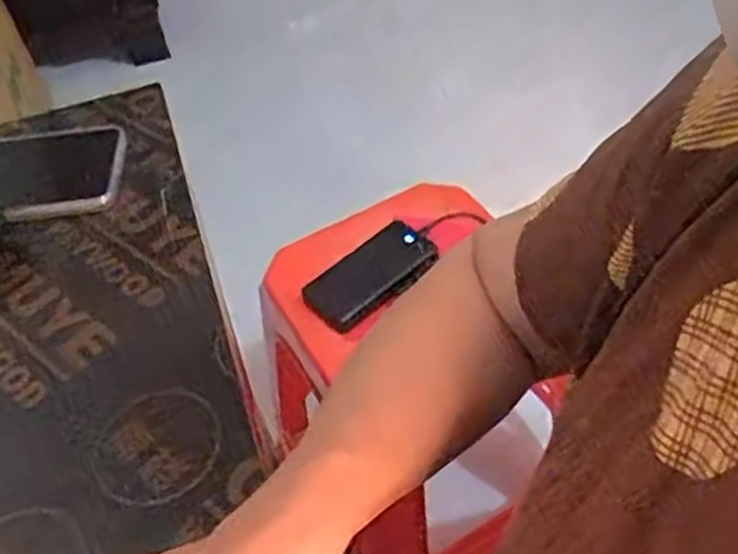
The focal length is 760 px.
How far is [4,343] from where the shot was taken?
433 mm

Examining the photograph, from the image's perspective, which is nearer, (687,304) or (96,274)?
(687,304)

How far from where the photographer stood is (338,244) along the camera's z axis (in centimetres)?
98.3

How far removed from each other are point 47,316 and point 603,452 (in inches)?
12.74

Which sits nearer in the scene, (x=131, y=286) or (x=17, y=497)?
(x=17, y=497)

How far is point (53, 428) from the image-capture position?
0.40 meters

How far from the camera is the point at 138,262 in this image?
0.47m

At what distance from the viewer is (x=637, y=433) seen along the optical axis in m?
0.26

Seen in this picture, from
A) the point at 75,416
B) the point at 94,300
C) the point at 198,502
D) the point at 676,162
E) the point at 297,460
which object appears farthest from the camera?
the point at 94,300

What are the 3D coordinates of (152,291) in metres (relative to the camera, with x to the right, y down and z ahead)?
(-0.128, 0.008, 0.451)

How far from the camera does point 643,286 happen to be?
0.903 ft

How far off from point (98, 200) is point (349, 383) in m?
0.24

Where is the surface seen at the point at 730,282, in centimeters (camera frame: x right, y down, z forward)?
(11.3, 0.2, 23.8)

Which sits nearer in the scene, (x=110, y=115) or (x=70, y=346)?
(x=70, y=346)

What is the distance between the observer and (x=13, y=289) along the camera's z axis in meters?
0.46

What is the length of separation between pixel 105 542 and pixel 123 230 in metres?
0.21

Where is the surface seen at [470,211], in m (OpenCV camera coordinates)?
(0.125, -0.080, 0.940)

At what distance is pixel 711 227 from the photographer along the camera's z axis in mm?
250

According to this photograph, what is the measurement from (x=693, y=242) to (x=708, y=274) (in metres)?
0.01

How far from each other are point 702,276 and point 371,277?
0.64 m

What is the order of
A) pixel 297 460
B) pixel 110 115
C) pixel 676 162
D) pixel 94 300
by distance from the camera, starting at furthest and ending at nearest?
pixel 110 115
pixel 94 300
pixel 297 460
pixel 676 162

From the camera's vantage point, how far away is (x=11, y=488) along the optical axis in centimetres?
37.6

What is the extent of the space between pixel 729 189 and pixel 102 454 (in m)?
0.31
